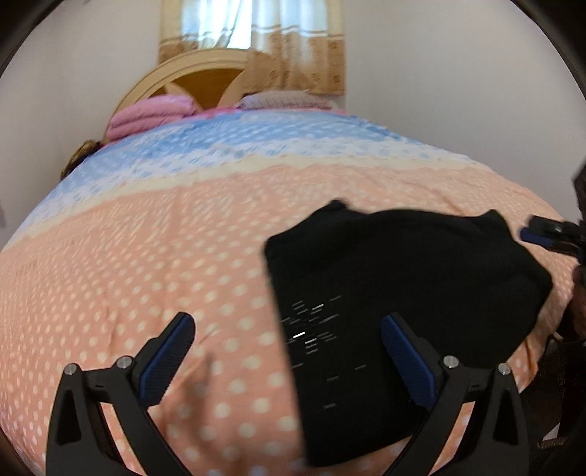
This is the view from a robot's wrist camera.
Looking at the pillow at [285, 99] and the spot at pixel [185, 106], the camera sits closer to the spot at pixel [185, 106].
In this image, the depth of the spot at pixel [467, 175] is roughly 39.0 centimeters.
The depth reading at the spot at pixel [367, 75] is 146.1 centimeters.
